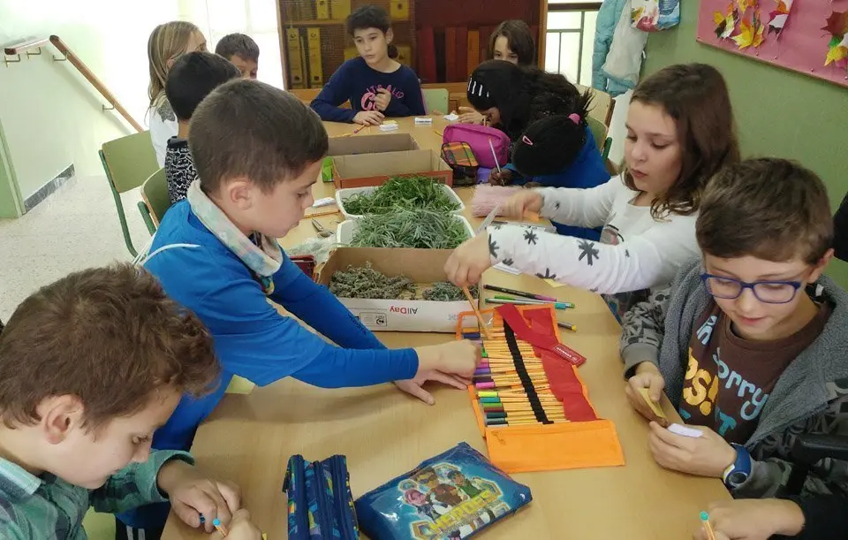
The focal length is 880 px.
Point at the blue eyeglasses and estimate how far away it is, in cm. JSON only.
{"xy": [756, 287], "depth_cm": 130.9}
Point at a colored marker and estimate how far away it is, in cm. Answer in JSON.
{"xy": [529, 303], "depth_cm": 165.6}
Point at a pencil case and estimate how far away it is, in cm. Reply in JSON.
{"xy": [534, 394], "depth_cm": 141.2}
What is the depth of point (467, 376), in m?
1.436
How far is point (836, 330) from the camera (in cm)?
128.1
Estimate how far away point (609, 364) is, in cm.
149.3
